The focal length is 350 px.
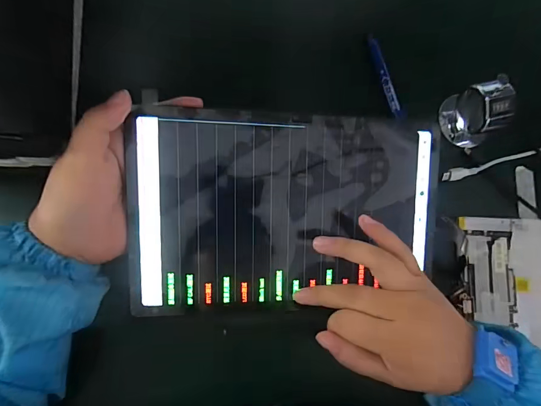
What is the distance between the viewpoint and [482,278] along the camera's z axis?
0.320m

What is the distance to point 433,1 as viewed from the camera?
0.904 meters

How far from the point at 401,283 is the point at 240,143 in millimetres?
150

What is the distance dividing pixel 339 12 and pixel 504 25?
0.413 m

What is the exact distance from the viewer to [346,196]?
0.280m

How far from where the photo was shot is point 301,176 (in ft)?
0.901

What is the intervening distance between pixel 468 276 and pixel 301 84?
3.005ft

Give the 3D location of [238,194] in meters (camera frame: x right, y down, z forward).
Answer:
(-0.024, -0.005, 0.268)

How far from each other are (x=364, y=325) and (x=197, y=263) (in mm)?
128

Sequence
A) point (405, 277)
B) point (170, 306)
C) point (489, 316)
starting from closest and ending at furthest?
point (405, 277) → point (170, 306) → point (489, 316)

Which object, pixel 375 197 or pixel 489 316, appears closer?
pixel 375 197

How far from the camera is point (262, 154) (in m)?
0.269

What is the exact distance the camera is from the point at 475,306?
31.4cm

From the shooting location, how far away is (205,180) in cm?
26.4

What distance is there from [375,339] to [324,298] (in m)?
0.043

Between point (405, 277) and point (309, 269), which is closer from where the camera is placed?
point (405, 277)

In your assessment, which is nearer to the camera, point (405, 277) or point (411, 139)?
point (405, 277)

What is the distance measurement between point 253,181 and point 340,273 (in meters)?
0.103

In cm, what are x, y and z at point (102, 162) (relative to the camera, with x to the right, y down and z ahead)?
(-10.8, -2.5, 23.4)

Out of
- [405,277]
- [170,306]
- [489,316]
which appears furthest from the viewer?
[489,316]

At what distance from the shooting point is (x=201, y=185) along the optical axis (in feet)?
0.866

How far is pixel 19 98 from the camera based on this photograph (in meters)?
0.207

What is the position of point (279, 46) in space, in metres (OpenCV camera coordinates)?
(0.029, -0.458, 1.099)
